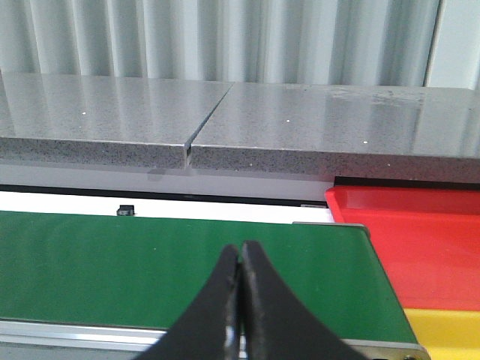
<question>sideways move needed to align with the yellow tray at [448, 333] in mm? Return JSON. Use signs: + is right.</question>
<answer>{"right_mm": 180}</answer>
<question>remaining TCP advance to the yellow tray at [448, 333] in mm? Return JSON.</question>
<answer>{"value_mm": 157}</answer>
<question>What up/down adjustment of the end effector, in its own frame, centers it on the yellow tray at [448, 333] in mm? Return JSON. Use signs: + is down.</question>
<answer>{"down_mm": 175}</answer>
